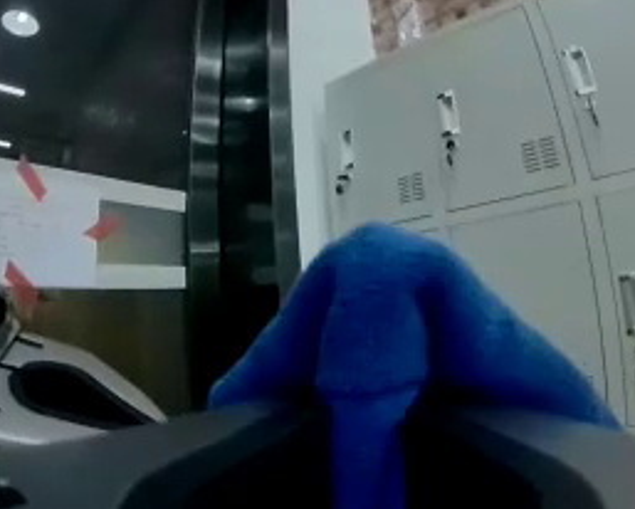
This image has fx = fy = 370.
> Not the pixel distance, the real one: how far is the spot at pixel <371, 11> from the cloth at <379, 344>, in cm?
about 170.0 cm
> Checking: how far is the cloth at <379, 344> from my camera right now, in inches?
about 3.6 in
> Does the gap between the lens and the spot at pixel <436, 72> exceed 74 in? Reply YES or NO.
NO
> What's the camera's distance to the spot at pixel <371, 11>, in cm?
about 139.3 cm
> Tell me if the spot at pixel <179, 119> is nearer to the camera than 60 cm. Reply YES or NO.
NO
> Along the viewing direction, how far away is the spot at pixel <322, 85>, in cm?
about 104.9 cm
